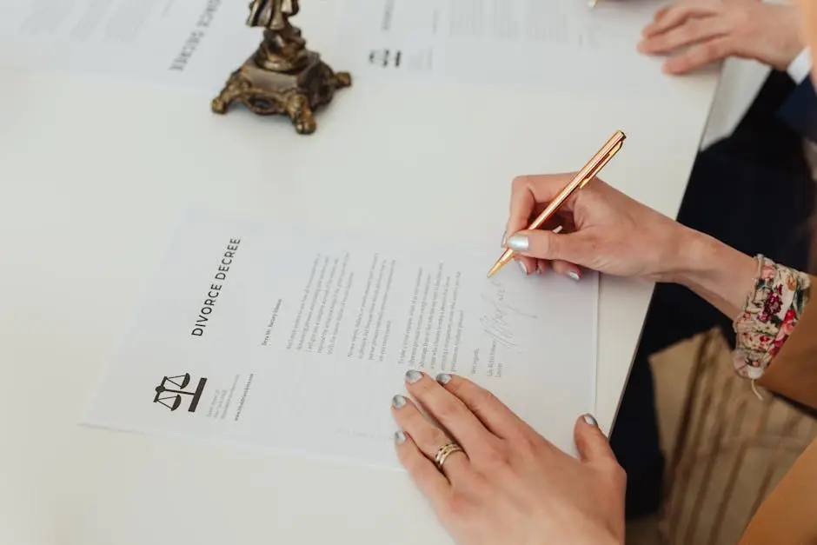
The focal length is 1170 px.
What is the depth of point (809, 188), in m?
1.019
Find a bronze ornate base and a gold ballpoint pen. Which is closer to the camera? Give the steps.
Bronze ornate base: pixel (282, 91), depth ≈ 85.7 cm
Gold ballpoint pen: pixel (569, 189), depth ≈ 73.3 cm
Comparison: 73.3 < 85.7
Answer: gold ballpoint pen
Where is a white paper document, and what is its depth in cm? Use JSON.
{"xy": [338, 341], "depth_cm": 70.8}
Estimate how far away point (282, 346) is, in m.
0.704
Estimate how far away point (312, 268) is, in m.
0.749
